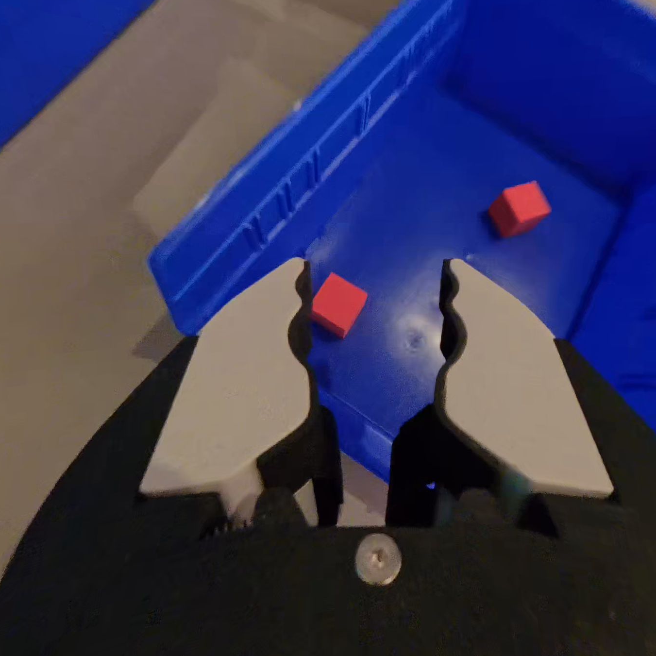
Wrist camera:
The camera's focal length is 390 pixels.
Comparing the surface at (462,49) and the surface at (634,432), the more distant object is the surface at (462,49).
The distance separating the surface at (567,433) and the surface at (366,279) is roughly 196 mm.
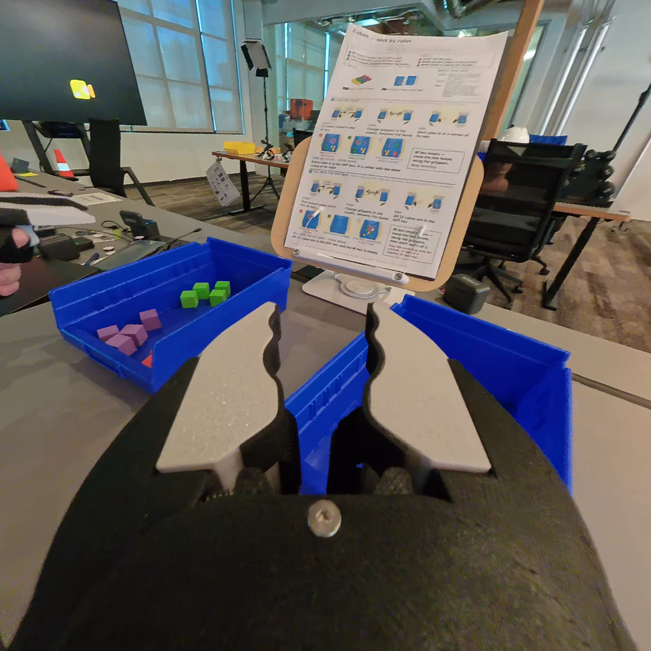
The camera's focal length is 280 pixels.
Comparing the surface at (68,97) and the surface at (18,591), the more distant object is the surface at (68,97).
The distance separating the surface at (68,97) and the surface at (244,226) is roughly 1873 mm.
